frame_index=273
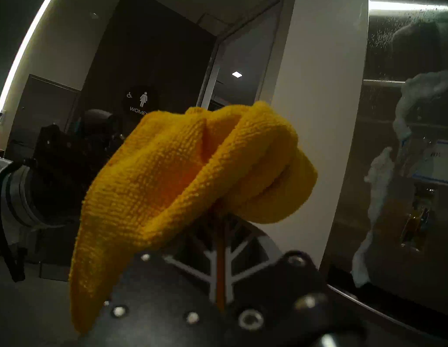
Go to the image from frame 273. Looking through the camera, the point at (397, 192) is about 274 millimeters away.
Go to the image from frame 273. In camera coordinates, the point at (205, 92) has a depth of 1938 millimeters.
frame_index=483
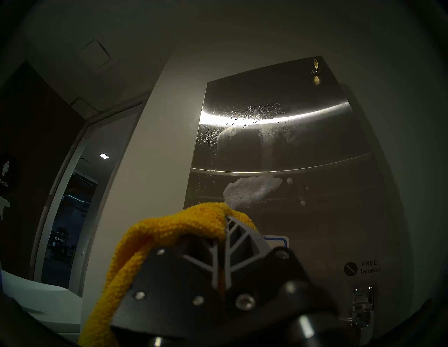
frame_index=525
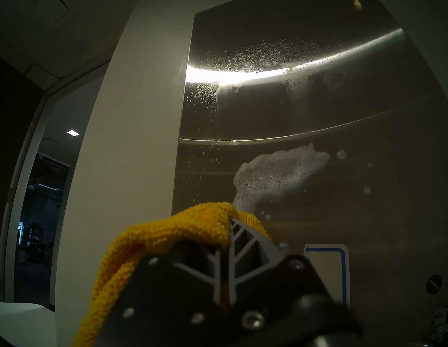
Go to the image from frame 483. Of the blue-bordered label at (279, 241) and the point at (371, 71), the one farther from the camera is the point at (371, 71).
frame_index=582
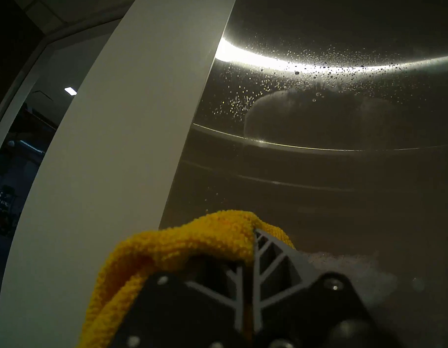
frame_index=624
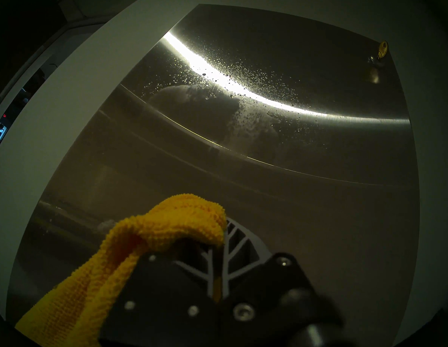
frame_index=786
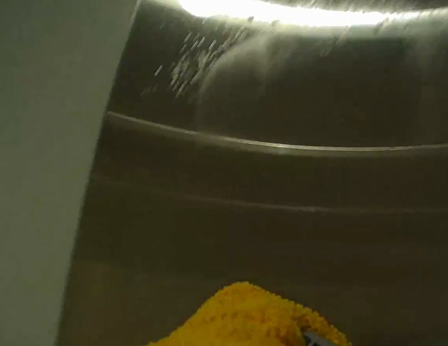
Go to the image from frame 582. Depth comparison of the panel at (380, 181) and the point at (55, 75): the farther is the point at (55, 75).
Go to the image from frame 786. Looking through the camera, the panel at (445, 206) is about 111 millimeters away.
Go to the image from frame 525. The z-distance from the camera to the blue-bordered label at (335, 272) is 146 millimeters.
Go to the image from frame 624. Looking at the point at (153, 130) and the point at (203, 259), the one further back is the point at (153, 130).
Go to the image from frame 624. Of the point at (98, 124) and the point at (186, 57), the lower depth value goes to the point at (98, 124).
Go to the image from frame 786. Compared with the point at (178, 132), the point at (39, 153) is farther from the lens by 108 millimeters.
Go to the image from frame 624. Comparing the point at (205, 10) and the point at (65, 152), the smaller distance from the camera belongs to the point at (65, 152).
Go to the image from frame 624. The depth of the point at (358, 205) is 120 millimeters.
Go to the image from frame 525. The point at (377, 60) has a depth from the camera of 187 millimeters.
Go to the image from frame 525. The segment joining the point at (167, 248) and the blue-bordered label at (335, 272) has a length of 135 millimeters.
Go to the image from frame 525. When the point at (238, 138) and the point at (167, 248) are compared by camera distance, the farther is the point at (238, 138).
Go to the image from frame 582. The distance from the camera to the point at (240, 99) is 206 millimeters.
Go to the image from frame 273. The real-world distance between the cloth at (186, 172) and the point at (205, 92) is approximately 1993 millimeters.
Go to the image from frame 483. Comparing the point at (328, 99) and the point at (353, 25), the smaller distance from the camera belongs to the point at (328, 99).
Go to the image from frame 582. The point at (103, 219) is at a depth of 270 millimeters.
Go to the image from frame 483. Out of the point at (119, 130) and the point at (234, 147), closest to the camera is the point at (234, 147).
